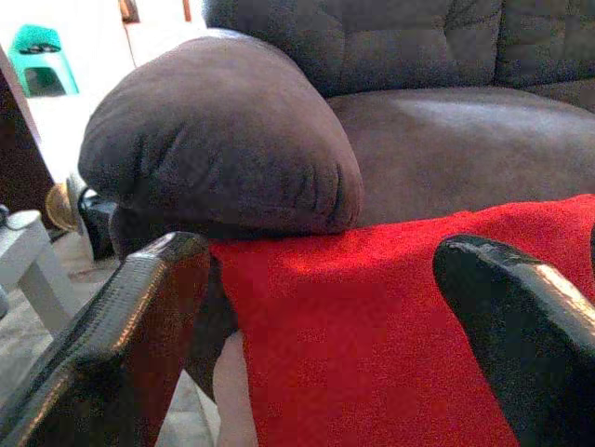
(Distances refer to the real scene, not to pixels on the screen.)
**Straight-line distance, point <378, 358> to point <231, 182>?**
194 millimetres

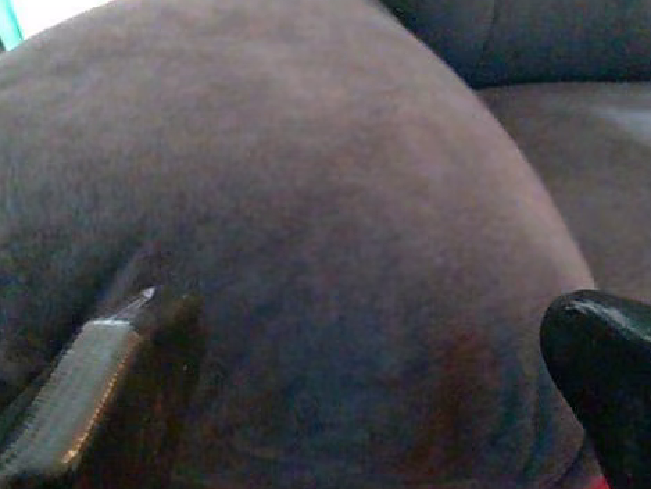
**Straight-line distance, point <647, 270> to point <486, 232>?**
202 millimetres

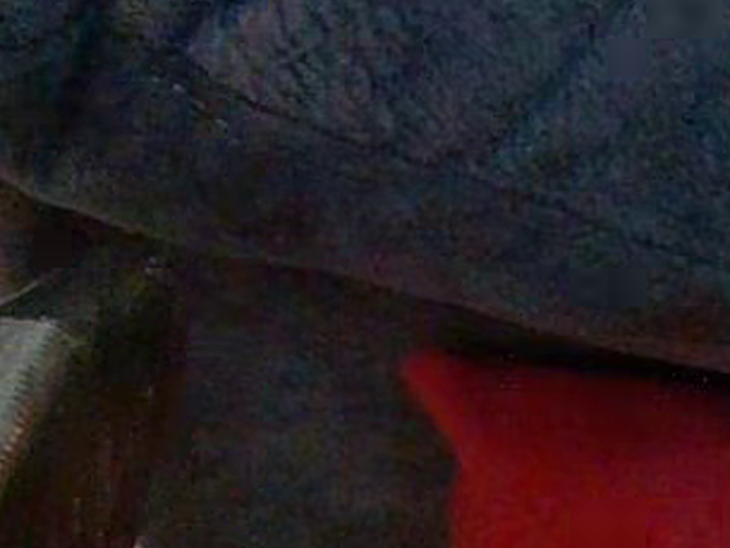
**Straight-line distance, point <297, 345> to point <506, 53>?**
111 millimetres

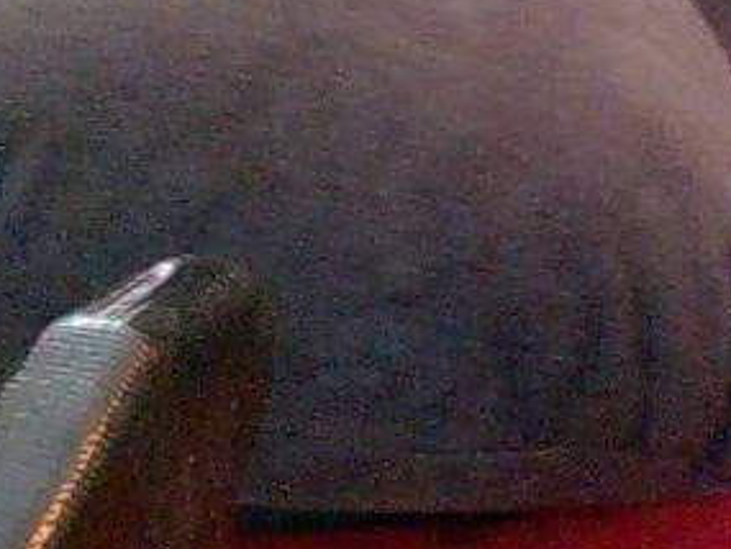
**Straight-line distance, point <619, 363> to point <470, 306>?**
35 millimetres

